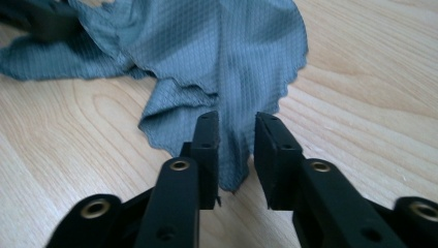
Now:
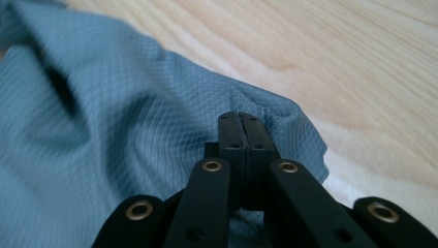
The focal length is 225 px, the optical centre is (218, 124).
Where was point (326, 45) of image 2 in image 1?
[319, 18]
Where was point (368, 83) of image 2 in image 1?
[356, 43]
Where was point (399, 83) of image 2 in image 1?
[382, 43]
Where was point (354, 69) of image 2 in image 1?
[344, 34]
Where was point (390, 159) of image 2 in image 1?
[383, 96]
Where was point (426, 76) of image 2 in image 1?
[402, 38]
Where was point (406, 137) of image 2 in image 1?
[393, 80]
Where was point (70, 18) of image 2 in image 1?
out of view
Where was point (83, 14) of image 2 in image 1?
out of view
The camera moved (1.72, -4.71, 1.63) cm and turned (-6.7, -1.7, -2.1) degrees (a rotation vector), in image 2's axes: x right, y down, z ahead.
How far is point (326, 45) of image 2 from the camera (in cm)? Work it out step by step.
Same point in image 1: (319, 18)
Lens distortion: small
Without the rotation = (319, 18) rotated by (6.7, 1.7, 2.1) degrees = (339, -14)
Parallax in y = -14 − 45 = -59 px
Pixels from centre = -14 − 124 = -138 px
Depth = (focal length × move down − pixels from centre × move ahead) ÷ parallax = (225 × (-4.71) − (-138) × 1.63) ÷ (-59) = (-1059.75 − (-224.94)) ÷ (-59) = -834.81 ÷ (-59) = 14.1 cm
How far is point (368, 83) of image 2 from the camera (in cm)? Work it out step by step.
Same point in image 1: (356, 43)
Lens distortion: small
Without the rotation = (356, 43) rotated by (6.7, 1.7, 2.1) degrees = (376, 16)
Parallax in y = 16 − 83 = -67 px
Pixels from centre = 16 − 124 = -108 px
Depth = (focal length × move down − pixels from centre × move ahead) ÷ parallax = (225 × (-4.71) − (-108) × 1.63) ÷ (-67) = (-1059.75 − (-176.04)) ÷ (-67) = -883.71 ÷ (-67) = 13.2 cm
